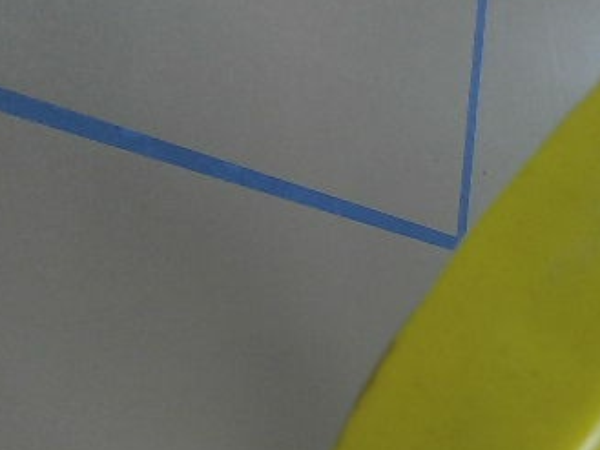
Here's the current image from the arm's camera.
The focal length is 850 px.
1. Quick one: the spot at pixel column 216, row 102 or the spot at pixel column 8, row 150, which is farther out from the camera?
My answer is the spot at pixel column 216, row 102.
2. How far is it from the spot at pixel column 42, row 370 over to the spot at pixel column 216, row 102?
That's roughly 6.3 inches.
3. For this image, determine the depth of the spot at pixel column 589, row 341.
Roughly 3.8 inches from the viewpoint.
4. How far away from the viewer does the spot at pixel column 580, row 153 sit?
Its depth is about 4.2 inches.
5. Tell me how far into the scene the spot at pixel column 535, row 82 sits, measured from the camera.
Looks like 25.8 inches.
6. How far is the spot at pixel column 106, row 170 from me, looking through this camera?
15.4 inches, roughly.
